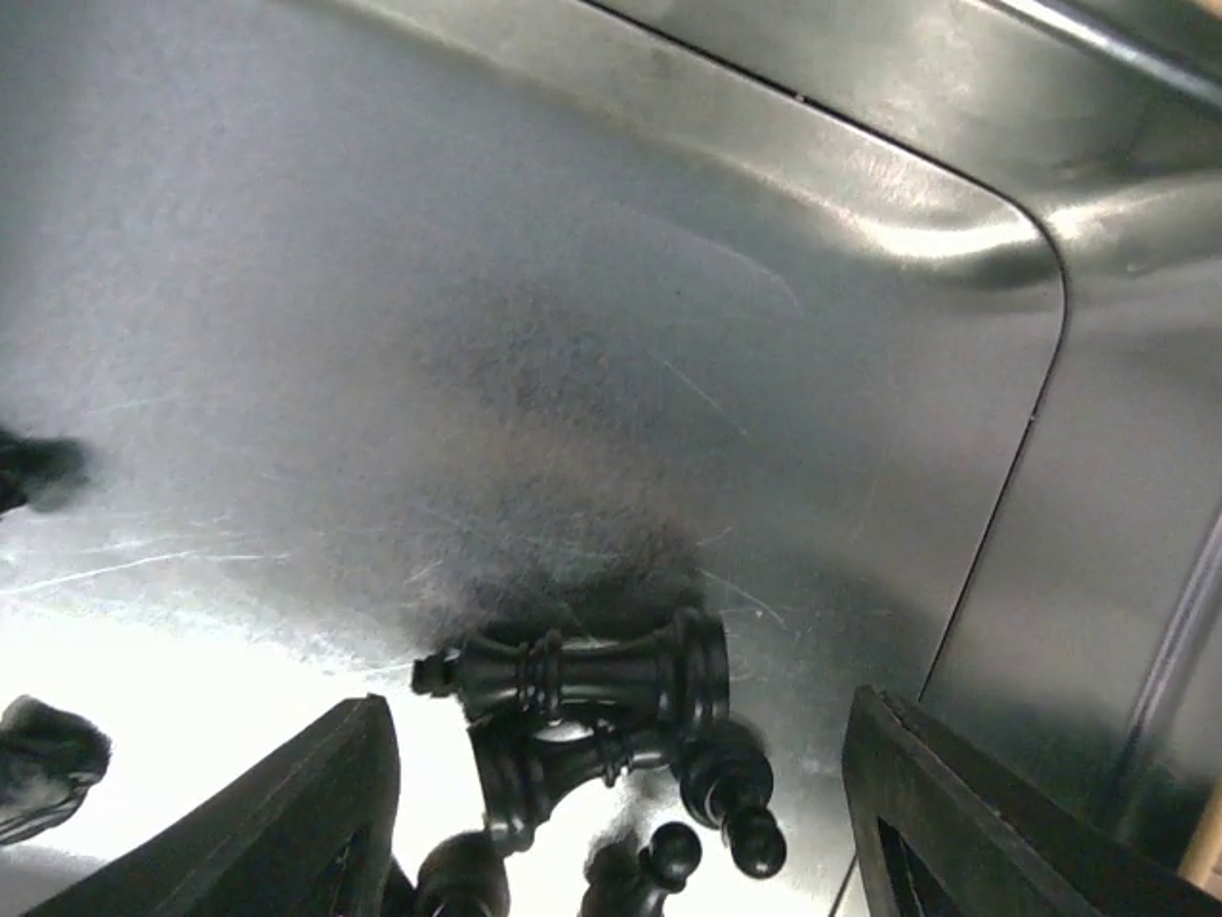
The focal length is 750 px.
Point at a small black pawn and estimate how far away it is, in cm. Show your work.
Pixel: (722, 768)
Edges: (701, 822), (771, 787)
Span in the image = sqrt((771 - 701)**2 + (822 - 787)**2) = 78 px
Real span ~ 1.3 cm
Distance from the camera = focal length * real span / span in the image = 750 * 1.3 / 78 = 12.5 cm
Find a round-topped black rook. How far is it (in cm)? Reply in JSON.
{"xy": [527, 772], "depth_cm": 10.6}
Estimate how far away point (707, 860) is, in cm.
12.9
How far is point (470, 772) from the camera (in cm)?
12.1
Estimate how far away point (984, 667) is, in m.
0.14
